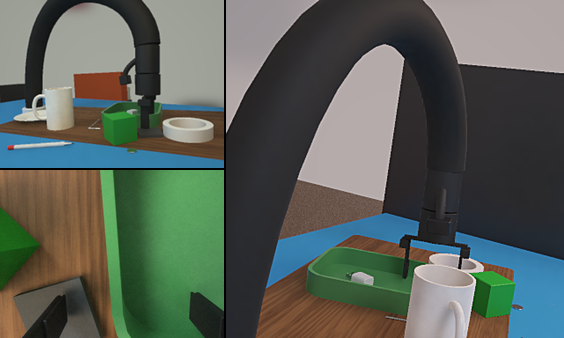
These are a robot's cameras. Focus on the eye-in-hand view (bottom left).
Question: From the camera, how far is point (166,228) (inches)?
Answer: About 4.0 inches from the camera.

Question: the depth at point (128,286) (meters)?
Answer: I'd estimate 0.108 meters.

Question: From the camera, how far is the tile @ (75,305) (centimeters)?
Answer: Close to 10.9 centimeters.

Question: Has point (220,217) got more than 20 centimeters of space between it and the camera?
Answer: no

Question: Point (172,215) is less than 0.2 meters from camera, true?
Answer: yes

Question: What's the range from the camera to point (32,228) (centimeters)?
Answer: It's roughly 10.9 centimeters from the lens.

